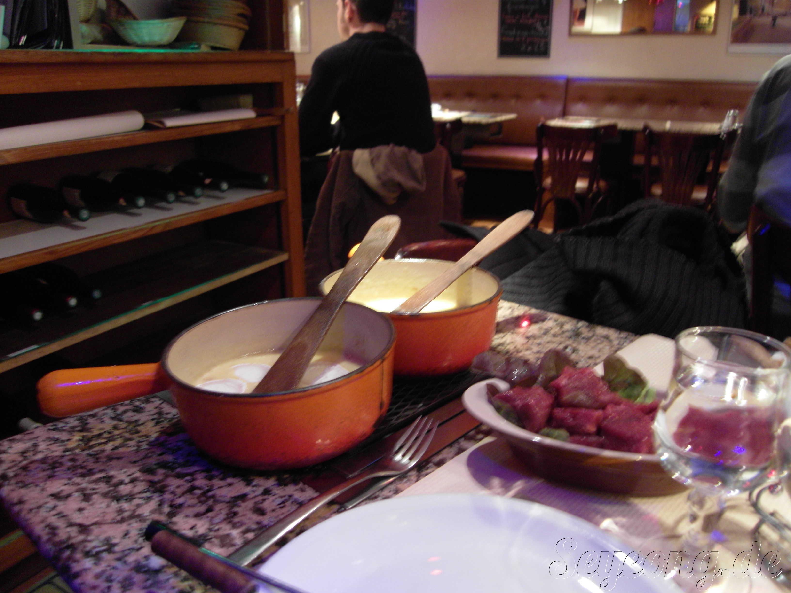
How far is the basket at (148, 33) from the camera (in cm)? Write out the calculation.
Opposite edges: (110, 24), (185, 21)
Real span ≈ 20.2 cm
Span in the image = √((185 − 110)² + (24 − 21)²) = 75 px
Focal length ≈ 640 px
Distance = focal length × real span ÷ span in the image = 640 × 20.2 ÷ 75 = 172.4 cm
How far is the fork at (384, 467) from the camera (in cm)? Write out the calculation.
Opposite edges: (240, 565), (438, 422)
Real span ≈ 18.5 cm
Span in the image = √((438 − 240)² + (565 − 422)²) = 244 px
Distance = focal length × real span ÷ span in the image = 640 × 18.5 ÷ 244 = 48.5 cm
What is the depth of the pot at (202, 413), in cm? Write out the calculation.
Opposite edges: (38, 384), (391, 382)
Real span ≈ 30.2 cm
Span in the image = √((391 − 38)² + (384 − 382)²) = 353 px
Distance = focal length × real span ÷ span in the image = 640 × 30.2 ÷ 353 = 54.8 cm
